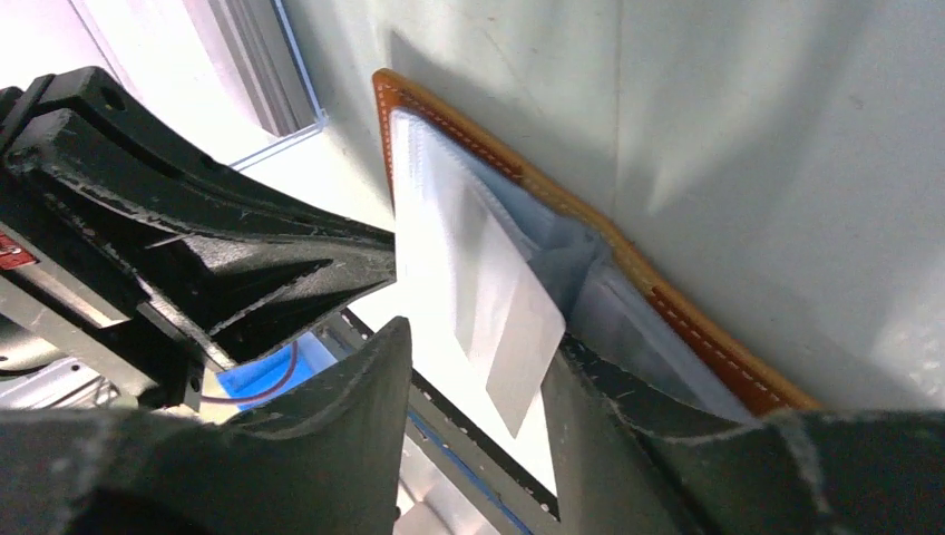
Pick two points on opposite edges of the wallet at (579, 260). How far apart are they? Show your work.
True size ≈ 2.3 cm
Edges: (551, 297), (610, 222)
Size in the image = √((610 - 551)² + (297 - 222)²) = 95 px
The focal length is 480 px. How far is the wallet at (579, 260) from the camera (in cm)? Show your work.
Depth = focal length · true size / size in the image = 480 · 2.3 / 95 = 11.6 cm
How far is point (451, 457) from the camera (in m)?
0.36
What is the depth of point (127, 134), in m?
0.14
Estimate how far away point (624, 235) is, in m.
0.12
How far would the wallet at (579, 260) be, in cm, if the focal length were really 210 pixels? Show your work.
Depth = focal length · true size / size in the image = 210 · 2.3 / 95 = 5.1 cm
